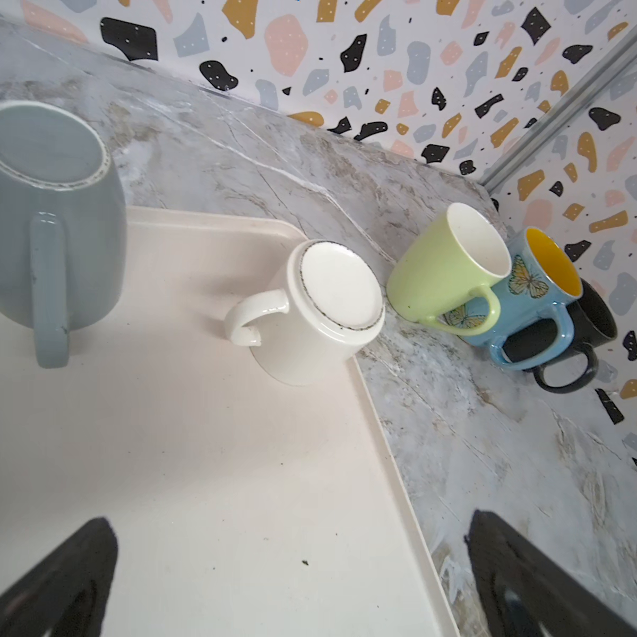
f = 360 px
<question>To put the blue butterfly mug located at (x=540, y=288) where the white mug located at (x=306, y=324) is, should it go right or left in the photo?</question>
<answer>left</answer>
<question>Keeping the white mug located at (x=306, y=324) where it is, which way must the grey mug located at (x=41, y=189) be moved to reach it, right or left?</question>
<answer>right</answer>
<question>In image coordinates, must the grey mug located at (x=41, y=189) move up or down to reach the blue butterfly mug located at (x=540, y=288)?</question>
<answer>down</answer>
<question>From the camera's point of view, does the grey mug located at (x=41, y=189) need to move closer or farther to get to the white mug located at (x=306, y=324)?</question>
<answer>farther</answer>
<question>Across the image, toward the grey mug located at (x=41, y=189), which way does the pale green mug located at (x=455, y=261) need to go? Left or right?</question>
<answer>left</answer>
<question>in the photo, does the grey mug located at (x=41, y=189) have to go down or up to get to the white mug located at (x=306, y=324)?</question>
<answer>down</answer>
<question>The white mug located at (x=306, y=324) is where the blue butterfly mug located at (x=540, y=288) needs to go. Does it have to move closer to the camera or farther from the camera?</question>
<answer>closer</answer>
